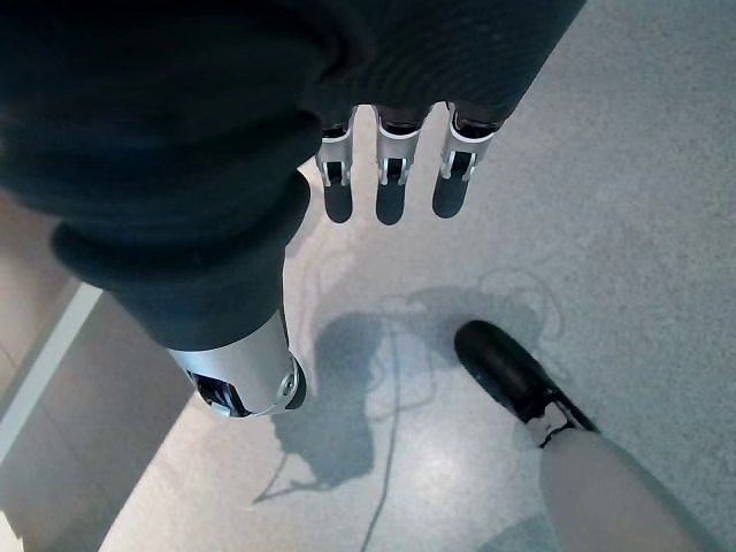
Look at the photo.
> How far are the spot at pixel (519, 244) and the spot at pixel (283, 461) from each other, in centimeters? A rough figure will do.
Just about 49 cm.
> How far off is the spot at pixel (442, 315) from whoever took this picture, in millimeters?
Approximately 543 mm.
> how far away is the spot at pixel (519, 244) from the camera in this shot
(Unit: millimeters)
It's 532 mm away.
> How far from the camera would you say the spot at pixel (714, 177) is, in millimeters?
That's 475 mm.
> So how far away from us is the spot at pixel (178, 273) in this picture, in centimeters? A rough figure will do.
It's roughly 8 cm from the lens.
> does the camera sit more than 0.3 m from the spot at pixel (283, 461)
yes
